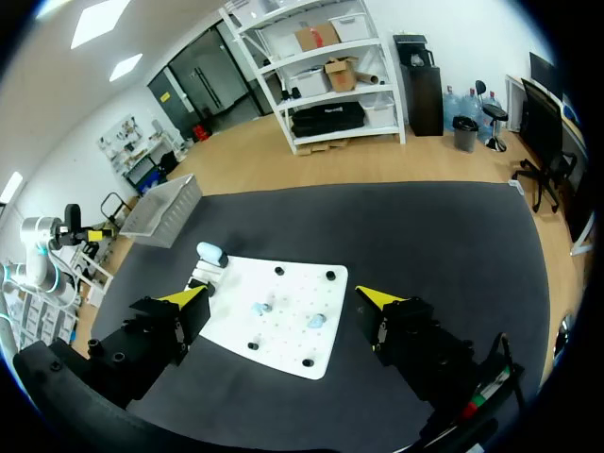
The actual distance between the surface at (179,219) and the surface at (169,178) is close to 3.79 m.
The actual distance between the surface at (191,90) and the surface at (158,140) is close to 1.35 m.
The actual distance between the surface at (345,187) and the surface at (308,121) is close to 1.73 m.
